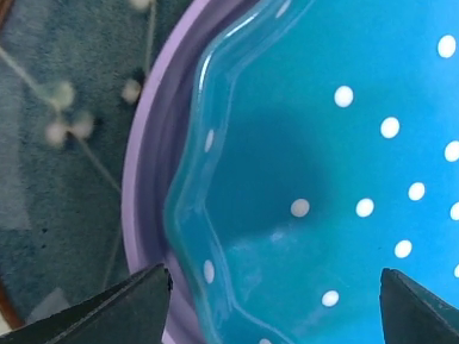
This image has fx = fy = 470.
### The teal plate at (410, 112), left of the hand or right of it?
right

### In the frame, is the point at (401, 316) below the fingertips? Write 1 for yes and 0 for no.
1

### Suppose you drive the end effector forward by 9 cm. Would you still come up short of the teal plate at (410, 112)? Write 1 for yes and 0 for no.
0

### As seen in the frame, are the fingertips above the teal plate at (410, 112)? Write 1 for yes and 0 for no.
0

